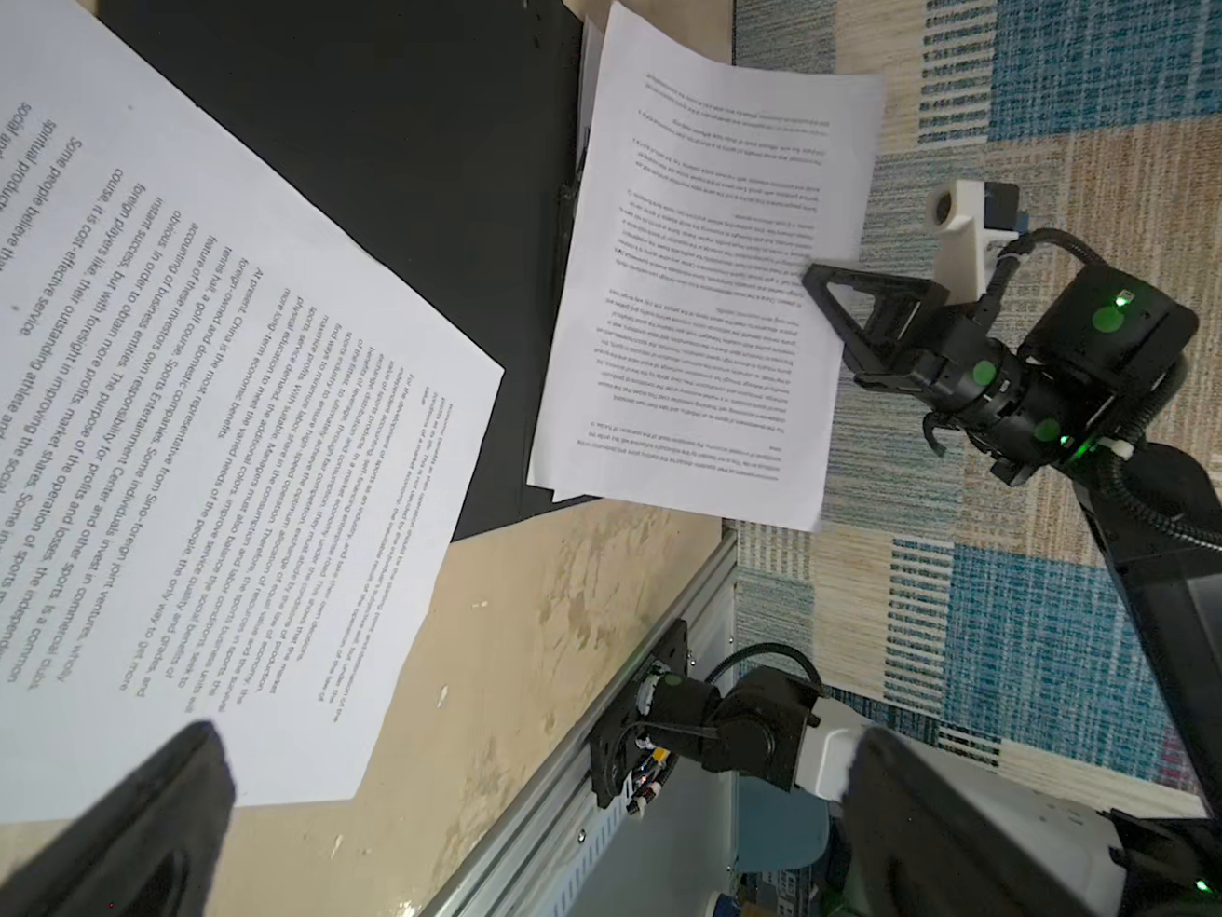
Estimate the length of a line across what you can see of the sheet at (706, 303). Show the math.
True size: about 30.0 cm
Edges: (671, 506), (748, 69)
Size in pixels = sqrt((748 - 671)^2 + (506 - 69)^2) = 444 px
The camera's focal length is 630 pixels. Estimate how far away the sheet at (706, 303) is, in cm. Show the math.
Depth = focal length * true size / size in pixels = 630 * 30.0 / 444 = 42.6 cm
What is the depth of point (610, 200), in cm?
42.5
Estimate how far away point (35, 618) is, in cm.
18.5
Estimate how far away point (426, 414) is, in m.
0.31
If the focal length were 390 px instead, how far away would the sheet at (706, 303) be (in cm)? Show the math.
Depth = focal length * true size / size in pixels = 390 * 30.0 / 444 = 26.4 cm
